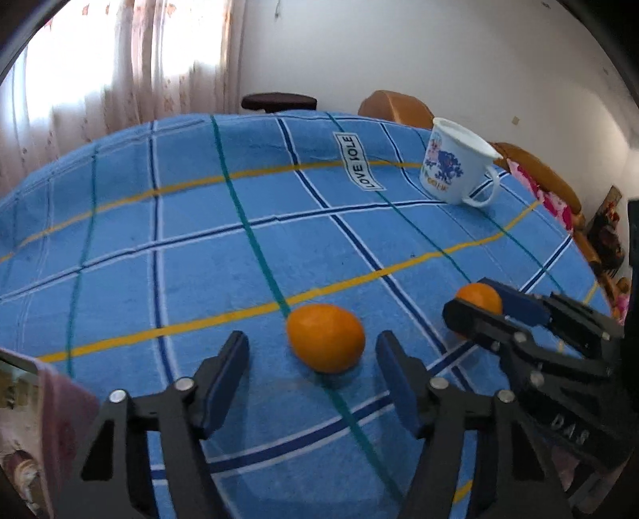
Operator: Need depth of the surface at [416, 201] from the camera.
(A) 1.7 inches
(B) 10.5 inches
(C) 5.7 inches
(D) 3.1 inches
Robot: (B)
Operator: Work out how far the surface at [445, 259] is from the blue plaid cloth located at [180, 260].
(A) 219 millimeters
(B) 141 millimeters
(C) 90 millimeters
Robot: (A)
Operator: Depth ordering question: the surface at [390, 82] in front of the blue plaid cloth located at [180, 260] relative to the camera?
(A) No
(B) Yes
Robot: (A)
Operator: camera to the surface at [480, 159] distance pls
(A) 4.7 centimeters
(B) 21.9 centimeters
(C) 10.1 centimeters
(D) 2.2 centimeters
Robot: (B)
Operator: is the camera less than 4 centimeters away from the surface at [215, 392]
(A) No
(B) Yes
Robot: (A)
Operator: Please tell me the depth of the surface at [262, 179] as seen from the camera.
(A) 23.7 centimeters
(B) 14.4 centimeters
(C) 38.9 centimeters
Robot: (A)
